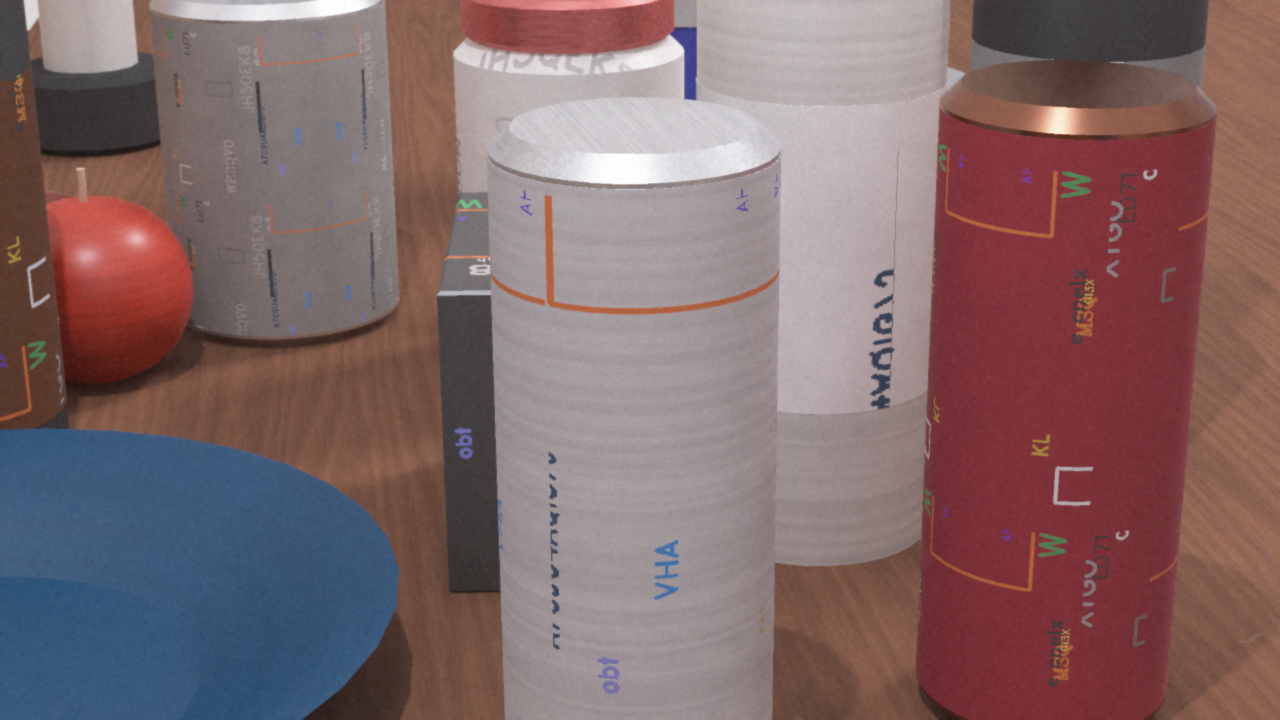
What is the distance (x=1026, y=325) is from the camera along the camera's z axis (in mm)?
397

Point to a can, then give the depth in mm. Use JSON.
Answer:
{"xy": [1060, 387], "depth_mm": 398}

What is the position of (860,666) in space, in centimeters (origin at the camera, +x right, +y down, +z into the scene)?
(4.9, 6.8, 46.3)

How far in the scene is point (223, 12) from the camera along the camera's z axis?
63.1 centimetres

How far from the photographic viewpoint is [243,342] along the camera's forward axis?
66.7 cm

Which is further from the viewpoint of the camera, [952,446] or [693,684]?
[952,446]

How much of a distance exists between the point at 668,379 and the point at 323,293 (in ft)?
1.045

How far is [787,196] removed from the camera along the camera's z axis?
1.580 ft

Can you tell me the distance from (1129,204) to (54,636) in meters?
0.255

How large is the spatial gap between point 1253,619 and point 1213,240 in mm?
319

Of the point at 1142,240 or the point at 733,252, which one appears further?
the point at 1142,240

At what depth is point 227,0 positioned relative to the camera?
25.18 inches

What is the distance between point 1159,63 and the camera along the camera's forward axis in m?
0.520

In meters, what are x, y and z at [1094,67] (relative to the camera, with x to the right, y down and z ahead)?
(0.091, -0.059, 0.419)

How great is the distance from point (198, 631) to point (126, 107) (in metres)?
0.482

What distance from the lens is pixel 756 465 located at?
381mm

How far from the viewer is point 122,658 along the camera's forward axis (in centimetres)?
46.0

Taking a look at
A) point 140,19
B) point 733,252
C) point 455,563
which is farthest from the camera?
point 140,19
